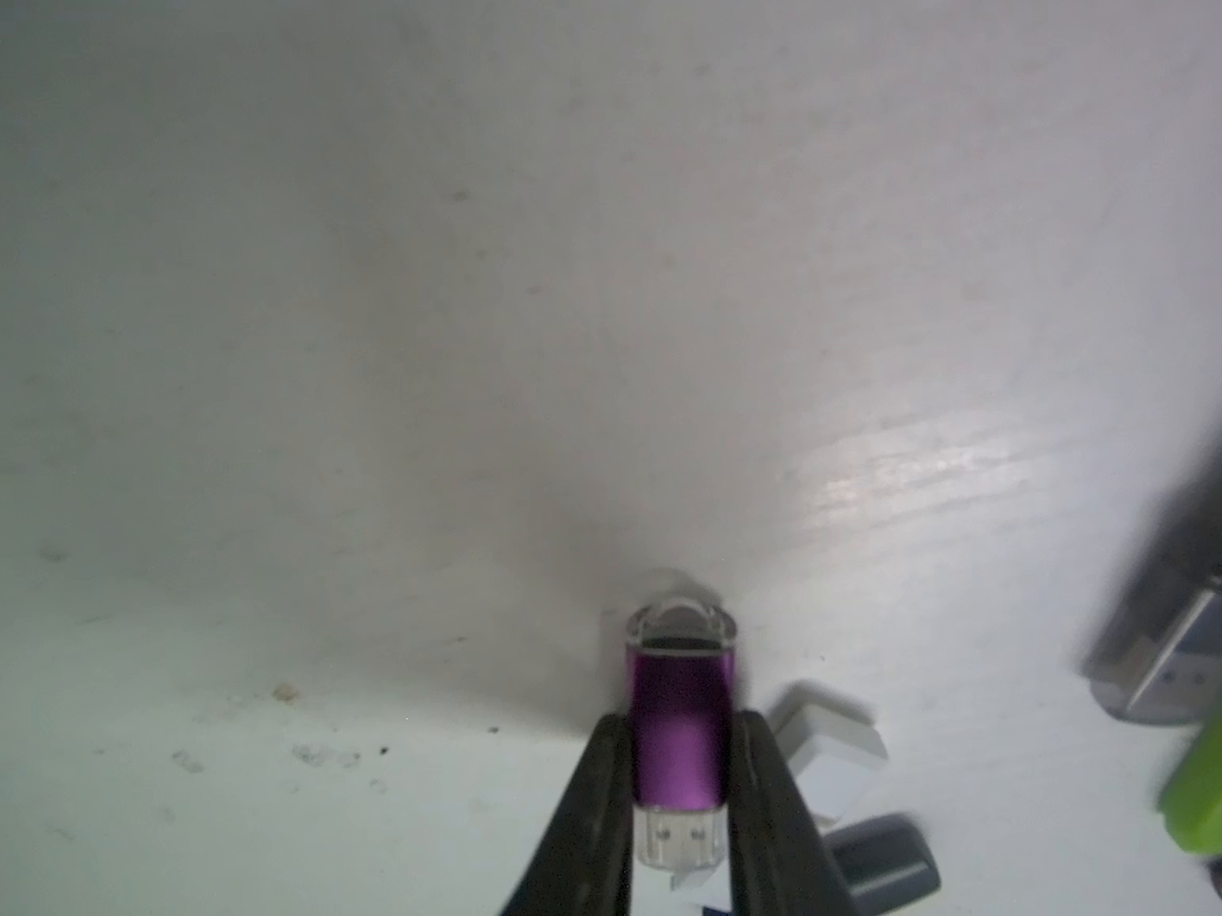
How far does the purple drive seen at x=681, y=632 extend at its longest? I need it in cm.
Answer: Probably 4.5 centimeters.
I'd like to know the width of the purple drive seen at x=681, y=632. I need it in cm.
Answer: I'd put it at 1.6 centimeters.
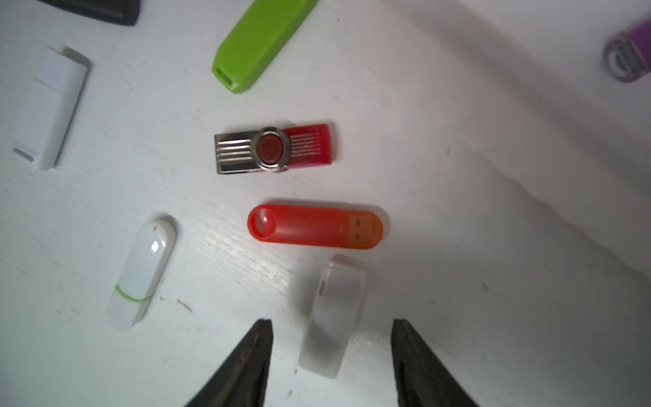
How far does the white flash drive seen at x=150, y=252 extend at its longest? I need it in cm.
Answer: Probably 5.8 centimeters.
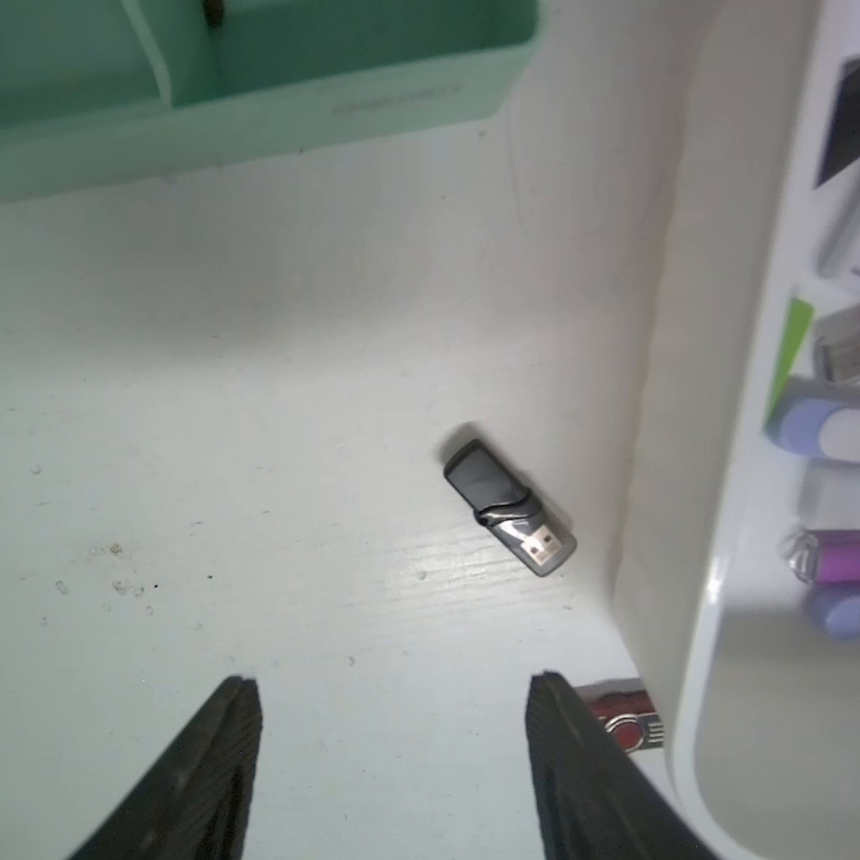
How far does the black usb flash drive seen at x=508, y=509 extend at its longest? I need it in cm.
Answer: Probably 5.4 centimeters.
